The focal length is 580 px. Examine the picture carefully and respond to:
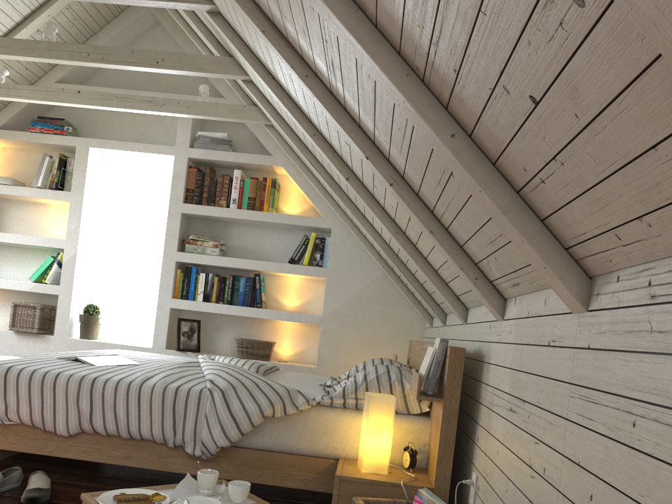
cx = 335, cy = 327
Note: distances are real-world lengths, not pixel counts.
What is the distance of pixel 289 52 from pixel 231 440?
120 cm

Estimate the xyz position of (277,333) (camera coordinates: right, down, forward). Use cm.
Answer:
(-41, 4, 409)

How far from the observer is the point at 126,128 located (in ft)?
13.7

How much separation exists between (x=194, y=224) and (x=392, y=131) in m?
3.02

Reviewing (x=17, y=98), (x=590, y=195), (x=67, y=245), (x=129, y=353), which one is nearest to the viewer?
(x=590, y=195)

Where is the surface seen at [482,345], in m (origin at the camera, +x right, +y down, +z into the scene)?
(0.46, 0.06, 1.79)

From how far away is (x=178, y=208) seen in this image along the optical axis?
12.9 feet

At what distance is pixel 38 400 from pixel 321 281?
2316 mm

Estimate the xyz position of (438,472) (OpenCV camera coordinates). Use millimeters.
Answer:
(312, 444, 1765)

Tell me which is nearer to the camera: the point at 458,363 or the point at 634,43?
the point at 634,43

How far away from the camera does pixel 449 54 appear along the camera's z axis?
82 centimetres

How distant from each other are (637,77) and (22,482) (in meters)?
2.38

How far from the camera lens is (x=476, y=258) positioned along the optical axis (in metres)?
1.51

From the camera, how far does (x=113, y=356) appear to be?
8.36 ft

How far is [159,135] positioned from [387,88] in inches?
140

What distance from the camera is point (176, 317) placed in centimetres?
407

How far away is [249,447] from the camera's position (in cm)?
208

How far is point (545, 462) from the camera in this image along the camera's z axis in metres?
1.07

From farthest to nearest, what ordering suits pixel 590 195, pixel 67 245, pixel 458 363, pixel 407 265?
1. pixel 67 245
2. pixel 407 265
3. pixel 458 363
4. pixel 590 195

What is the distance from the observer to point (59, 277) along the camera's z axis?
13.4 ft

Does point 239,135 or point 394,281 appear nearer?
point 394,281

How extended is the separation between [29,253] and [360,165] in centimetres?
324
